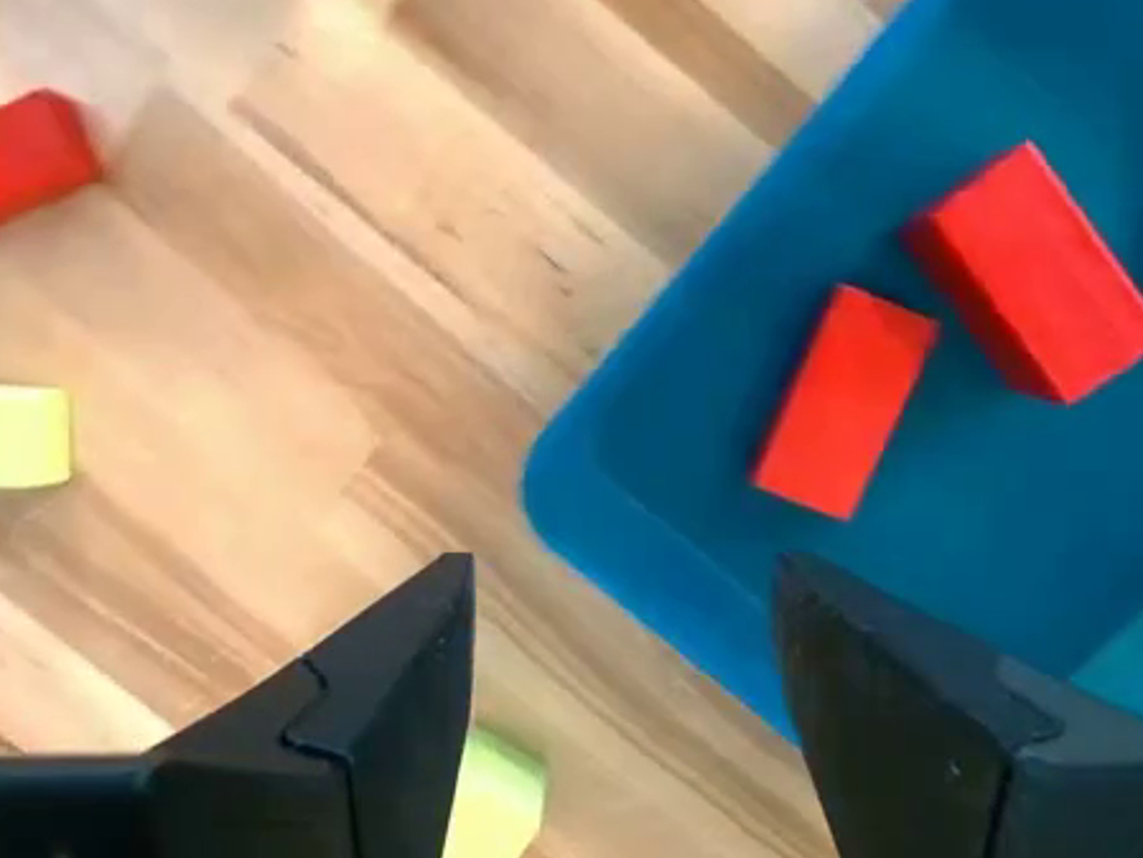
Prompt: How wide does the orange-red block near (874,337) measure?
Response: 30 mm wide.

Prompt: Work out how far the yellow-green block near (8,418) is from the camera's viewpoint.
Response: Roughly 250 mm from the viewpoint.

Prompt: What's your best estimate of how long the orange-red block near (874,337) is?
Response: Looks like 59 mm.

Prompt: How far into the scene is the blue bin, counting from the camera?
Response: Maybe 245 mm.

